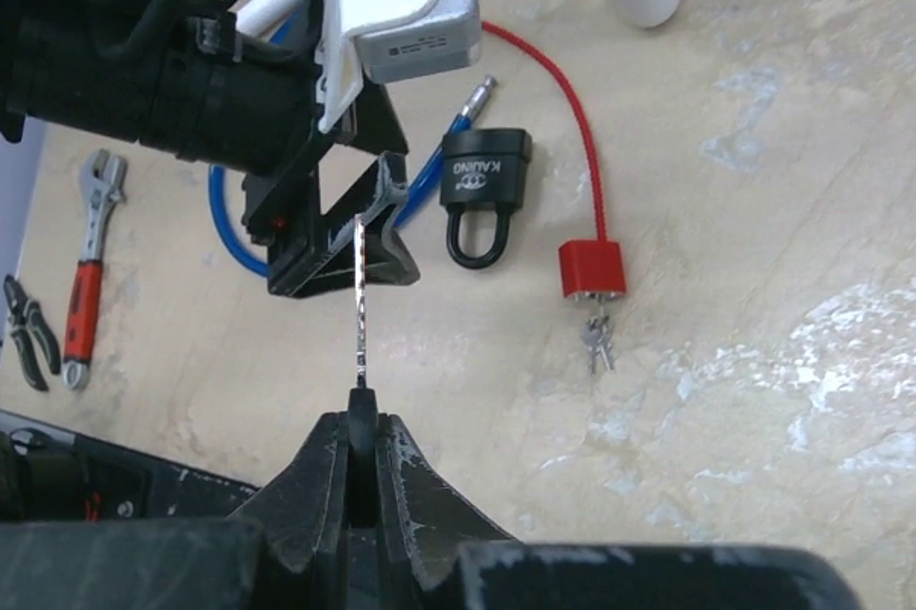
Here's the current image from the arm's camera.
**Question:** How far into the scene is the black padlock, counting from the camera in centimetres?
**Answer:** 41.7

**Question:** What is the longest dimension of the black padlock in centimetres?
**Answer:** 8.7

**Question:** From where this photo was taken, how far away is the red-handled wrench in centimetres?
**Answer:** 70.8

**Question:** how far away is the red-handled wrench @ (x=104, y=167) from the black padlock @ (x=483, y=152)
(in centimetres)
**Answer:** 46.7

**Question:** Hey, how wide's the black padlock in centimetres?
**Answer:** 5.3

